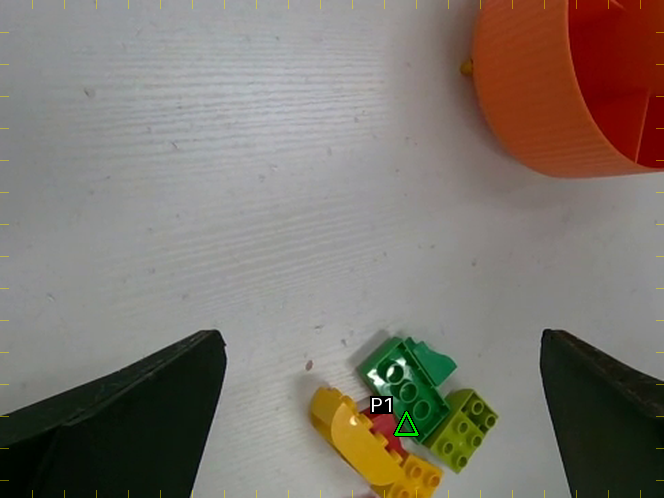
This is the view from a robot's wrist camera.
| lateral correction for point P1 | Right by 0.4 inches |
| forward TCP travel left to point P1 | 2.3 inches |
